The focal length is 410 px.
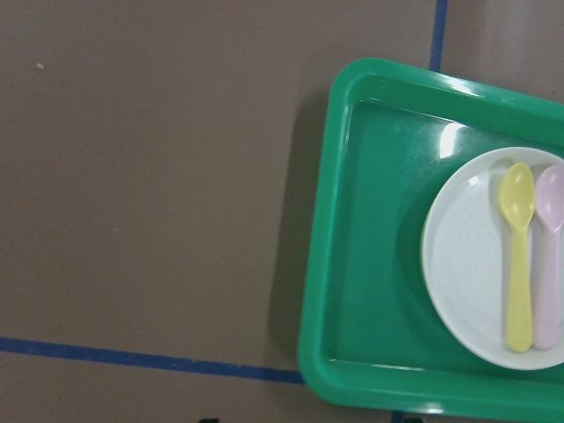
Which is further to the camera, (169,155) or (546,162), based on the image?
(546,162)

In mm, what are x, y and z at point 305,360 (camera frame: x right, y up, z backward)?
(16, -104, -289)

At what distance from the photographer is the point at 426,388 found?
0.309 meters

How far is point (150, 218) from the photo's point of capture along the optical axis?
0.312 m

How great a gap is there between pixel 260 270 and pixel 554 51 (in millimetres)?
346

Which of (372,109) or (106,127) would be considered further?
(372,109)

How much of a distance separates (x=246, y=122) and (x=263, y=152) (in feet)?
0.090

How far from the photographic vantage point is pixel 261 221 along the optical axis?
0.326 meters

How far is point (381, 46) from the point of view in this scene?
1.162ft

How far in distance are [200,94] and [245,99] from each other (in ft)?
0.117

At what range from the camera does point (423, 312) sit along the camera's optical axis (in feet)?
1.114

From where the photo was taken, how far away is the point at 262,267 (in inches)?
12.73

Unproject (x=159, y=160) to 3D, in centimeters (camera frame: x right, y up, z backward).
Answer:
(-9.4, 4.1, -31.6)

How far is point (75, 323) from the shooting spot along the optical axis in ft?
0.979

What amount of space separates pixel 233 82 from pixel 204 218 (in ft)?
0.369

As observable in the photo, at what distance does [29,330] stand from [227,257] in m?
0.150

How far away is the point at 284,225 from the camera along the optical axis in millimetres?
328

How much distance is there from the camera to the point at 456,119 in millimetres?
355

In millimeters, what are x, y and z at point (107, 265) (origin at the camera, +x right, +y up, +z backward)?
(-130, -39, -305)

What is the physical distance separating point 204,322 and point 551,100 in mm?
370
